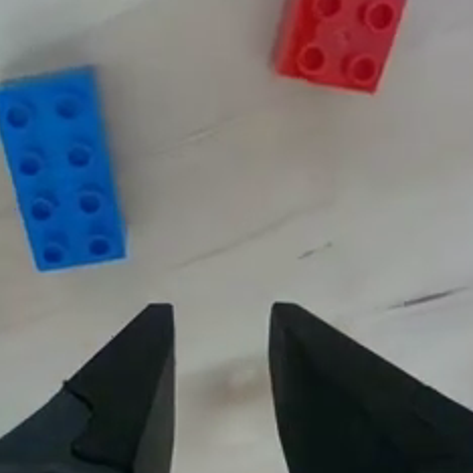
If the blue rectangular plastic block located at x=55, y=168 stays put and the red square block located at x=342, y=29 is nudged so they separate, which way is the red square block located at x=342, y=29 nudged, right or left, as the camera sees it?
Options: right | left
right
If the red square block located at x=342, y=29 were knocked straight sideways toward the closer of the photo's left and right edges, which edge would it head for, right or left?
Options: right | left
right
